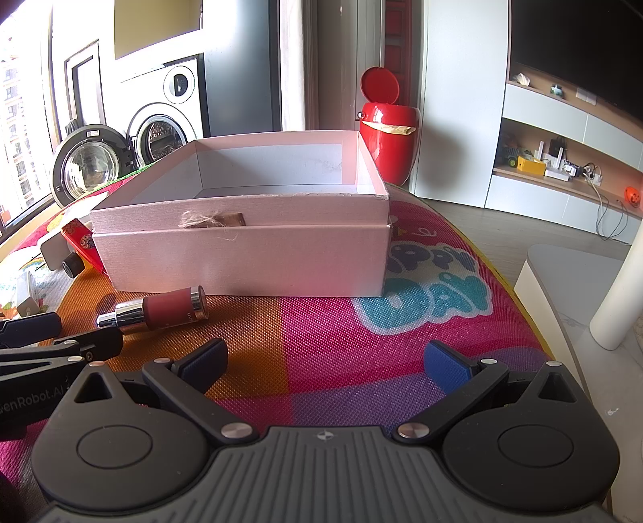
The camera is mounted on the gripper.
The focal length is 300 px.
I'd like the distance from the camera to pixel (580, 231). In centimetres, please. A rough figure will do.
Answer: 139 cm
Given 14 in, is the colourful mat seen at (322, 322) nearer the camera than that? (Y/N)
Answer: Y
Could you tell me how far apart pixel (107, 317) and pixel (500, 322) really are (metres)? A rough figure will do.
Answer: 0.25 m
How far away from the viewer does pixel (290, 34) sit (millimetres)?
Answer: 861 mm
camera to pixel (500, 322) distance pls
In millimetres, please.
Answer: 168 mm
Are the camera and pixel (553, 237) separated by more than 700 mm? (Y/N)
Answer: Y
